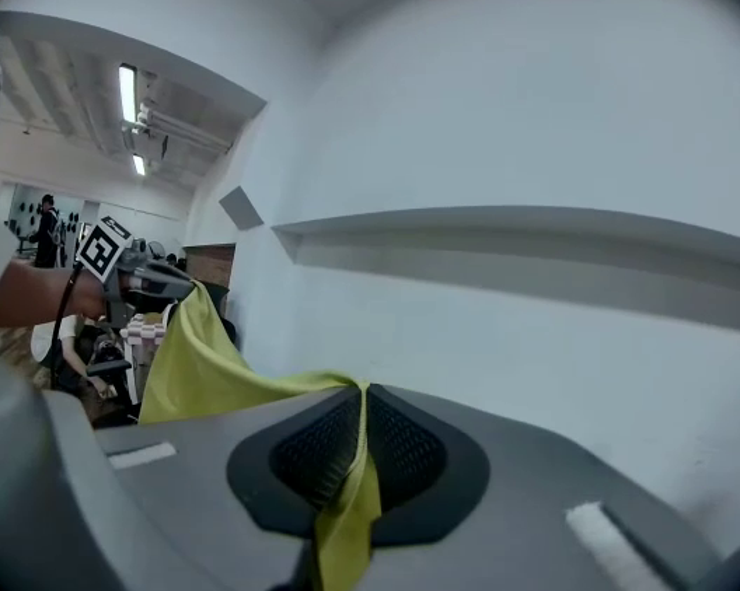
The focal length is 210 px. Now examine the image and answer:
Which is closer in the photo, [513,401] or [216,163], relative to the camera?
[513,401]

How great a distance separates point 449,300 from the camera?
540mm

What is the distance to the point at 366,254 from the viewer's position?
725 millimetres

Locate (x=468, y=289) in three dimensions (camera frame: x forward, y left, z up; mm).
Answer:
(509, -253, 14)

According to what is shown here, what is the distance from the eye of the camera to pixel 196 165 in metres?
3.073

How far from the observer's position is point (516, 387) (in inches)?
16.48

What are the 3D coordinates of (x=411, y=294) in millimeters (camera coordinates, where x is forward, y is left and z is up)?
(611, -121, 2)

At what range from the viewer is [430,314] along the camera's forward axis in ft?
1.865

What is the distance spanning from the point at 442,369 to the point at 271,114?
1.270m

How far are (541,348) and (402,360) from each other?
36.8cm

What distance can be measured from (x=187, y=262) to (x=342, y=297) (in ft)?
16.829

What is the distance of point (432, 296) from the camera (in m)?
0.570

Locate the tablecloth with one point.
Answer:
(341, 518)

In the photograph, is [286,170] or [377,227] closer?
[377,227]

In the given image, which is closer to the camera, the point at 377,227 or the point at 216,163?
the point at 377,227

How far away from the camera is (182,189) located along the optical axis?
13.457ft

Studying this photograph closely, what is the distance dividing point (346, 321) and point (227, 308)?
781 mm

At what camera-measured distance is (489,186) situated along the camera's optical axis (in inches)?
13.58
